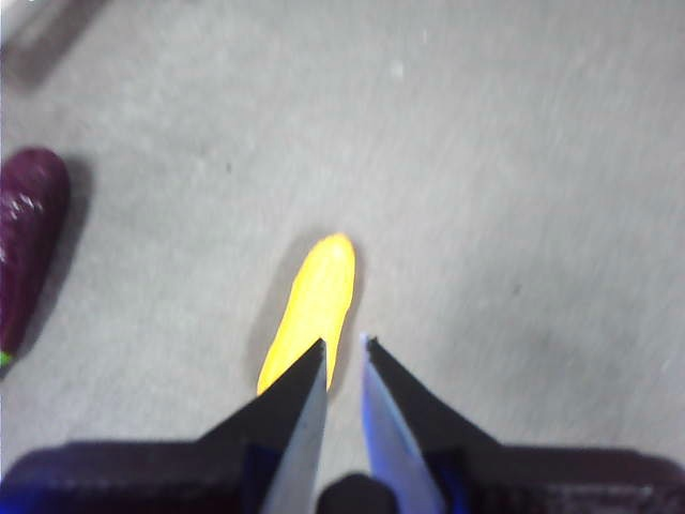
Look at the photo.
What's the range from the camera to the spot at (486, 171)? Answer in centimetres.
40.9 centimetres, roughly.

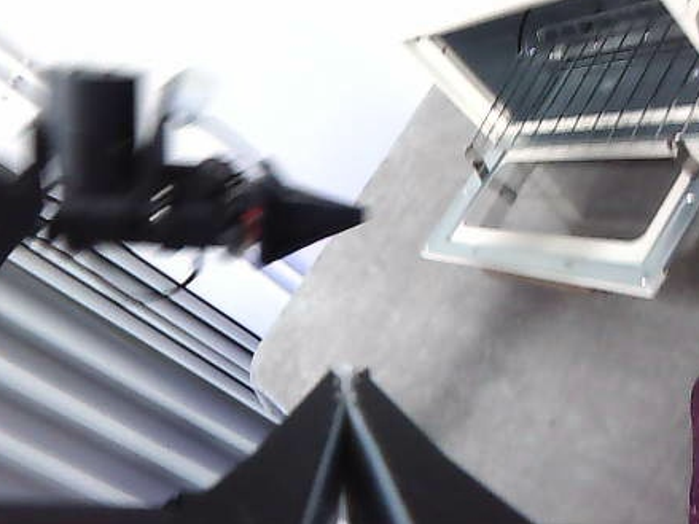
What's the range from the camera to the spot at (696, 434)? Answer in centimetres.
43.3 centimetres, roughly.

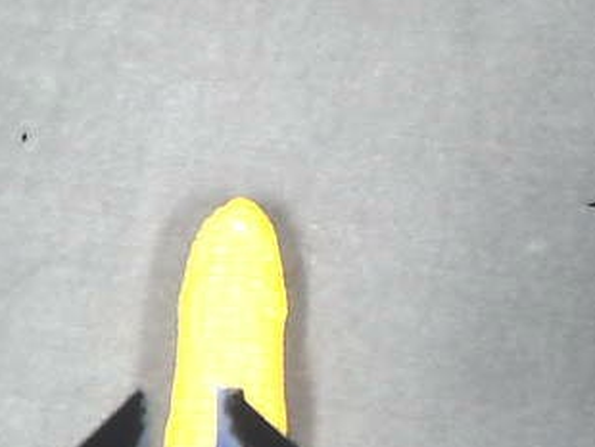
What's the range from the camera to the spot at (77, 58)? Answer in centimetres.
39.9 centimetres, roughly.

